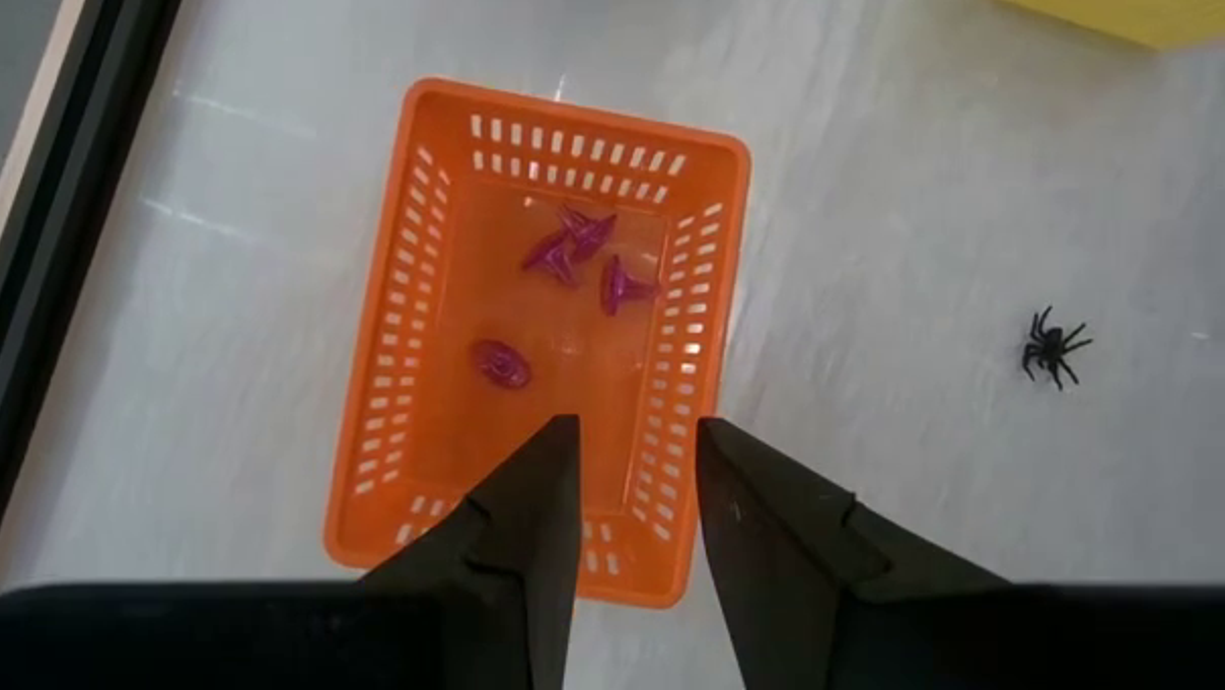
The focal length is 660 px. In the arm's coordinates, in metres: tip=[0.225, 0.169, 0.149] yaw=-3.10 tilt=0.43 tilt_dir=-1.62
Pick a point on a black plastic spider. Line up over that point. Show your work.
Black plastic spider: pixel (1051, 346)
Where the gripper would land: (594, 411)
Gap right in the picture ~ 0.196 m
Gap up in the picture ~ 0.025 m
Picture right, in the arm's axes = (cos(yaw), sin(yaw)) = (cos(-3.10), sin(-3.10)) = (-0.999, -0.042)
Picture up, in the arm's axes = (-sin(yaw), cos(yaw)) = (0.042, -0.999)
Move = gap right * picture right + gap up * picture up = 0.196 * (-0.999, -0.042) + 0.025 * (0.042, -0.999) = (-0.195, -0.033) m
Goal = tip + move = (0.225, 0.169) + (-0.195, -0.033) = (0.030, 0.136) m
Length of the move = sqrt((-0.195)**2 + (-0.033)**2) = 0.198 m
Lined up before moving (within 0.02 m)? 0.198 >= 0.02, so no
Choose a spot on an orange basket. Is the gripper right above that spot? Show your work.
Orange basket: pixel (506, 155)
Where the gripper would land: (594, 411)
Gap right in the picture ~ -0.033 m
Gap up in the picture ~ 0.093 m
Picture right, in the arm's axes = (cos(yaw), sin(yaw)) = (cos(-3.10), sin(-3.10)) = (-0.999, -0.042)
Picture up, in the arm's axes = (-sin(yaw), cos(yaw)) = (0.042, -0.999)
Move = gap right * picture right + gap up * picture up = -0.033 * (-0.999, -0.042) + 0.093 * (0.042, -0.999) = (0.037, -0.092) m
Goal = tip + move = (0.225, 0.169) + (0.037, -0.092) = (0.262, 0.077) m
Length of the move = sqrt(0.037**2 + (-0.092)**2) = 0.099 m
Lined up (within 0.02 m)? 0.099 >= 0.02, so no
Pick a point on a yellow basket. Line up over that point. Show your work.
Yellow basket: pixel (1150, 1)
Where the gripper would land: (594, 411)
Gap right in the picture ~ 0.215 m
Gap up in the picture ~ 0.156 m
Picture right, in the arm's axes = (cos(yaw), sin(yaw)) = (cos(-3.10), sin(-3.10)) = (-0.999, -0.042)
Picture up, in the arm's axes = (-sin(yaw), cos(yaw)) = (0.042, -0.999)
Move = gap right * picture right + gap up * picture up = 0.215 * (-0.999, -0.042) + 0.156 * (0.042, -0.999) = (-0.208, -0.165) m
Goal = tip + move = (0.225, 0.169) + (-0.208, -0.165) = (0.017, 0.004) m
Length of the move = sqrt((-0.208)**2 + (-0.165)**2) = 0.265 m
Lined up before moving (within 0.02 m)? 0.265 >= 0.02, so no
